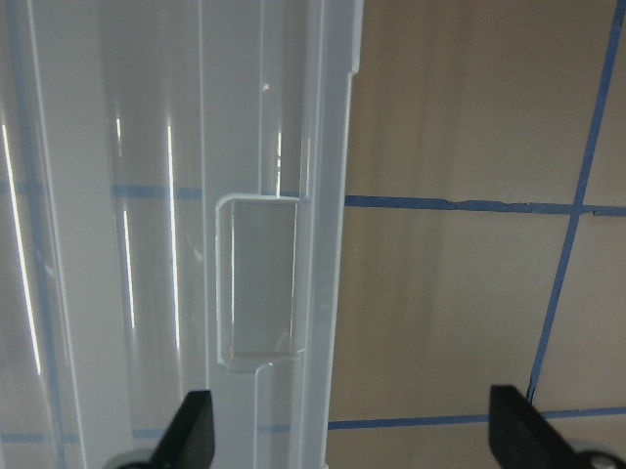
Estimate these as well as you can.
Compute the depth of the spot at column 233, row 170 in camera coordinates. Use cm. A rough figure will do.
Its depth is about 38 centimeters.
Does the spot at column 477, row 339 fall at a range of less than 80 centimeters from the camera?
Yes
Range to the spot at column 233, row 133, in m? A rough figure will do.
I'd estimate 0.37 meters.
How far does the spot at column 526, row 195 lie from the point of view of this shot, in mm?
The depth is 424 millimeters.
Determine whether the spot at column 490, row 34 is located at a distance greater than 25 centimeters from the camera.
Yes
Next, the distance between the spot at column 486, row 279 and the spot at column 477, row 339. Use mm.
Straight line: 67 millimeters.
